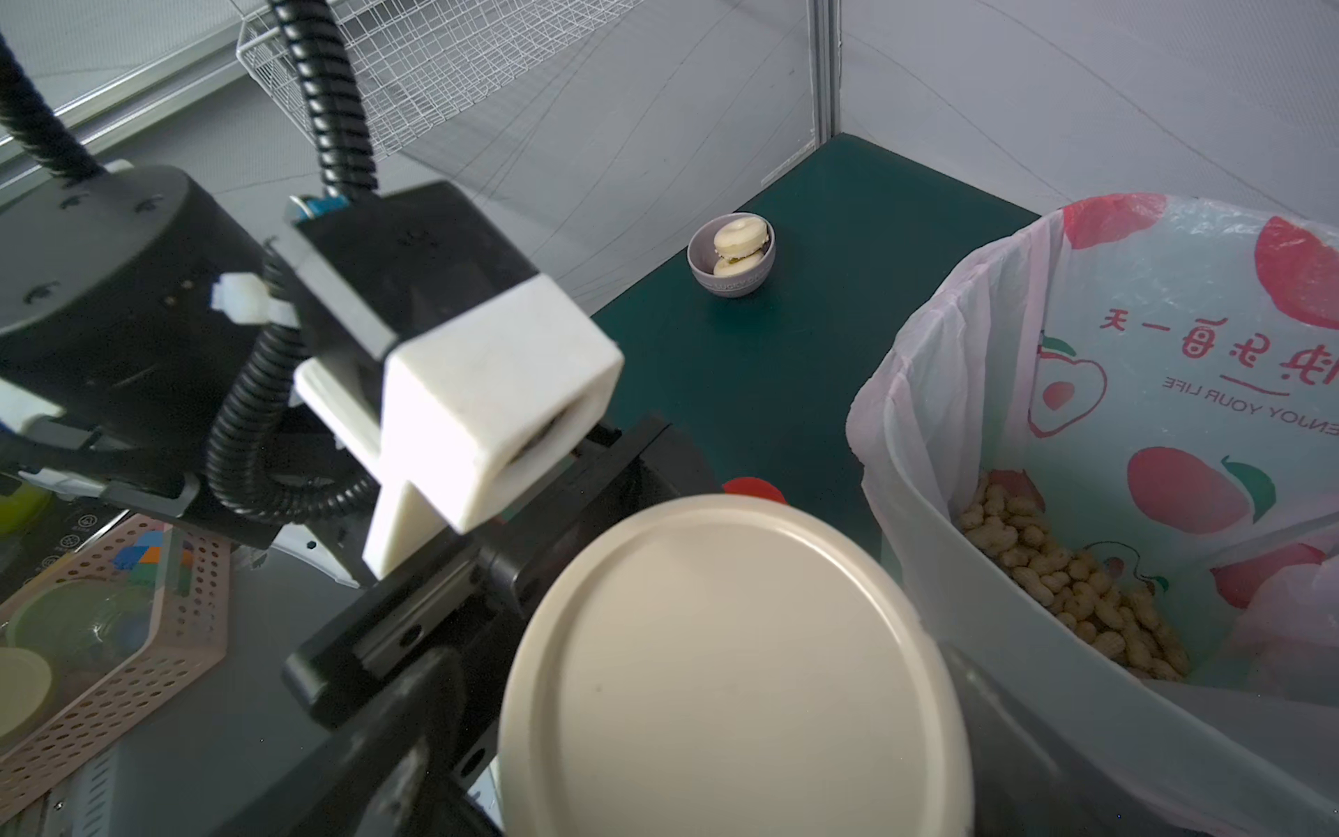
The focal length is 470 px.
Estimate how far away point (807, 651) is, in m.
0.08
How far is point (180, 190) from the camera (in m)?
0.11
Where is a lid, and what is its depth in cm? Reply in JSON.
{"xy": [732, 692], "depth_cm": 7.9}
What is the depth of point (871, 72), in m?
0.69
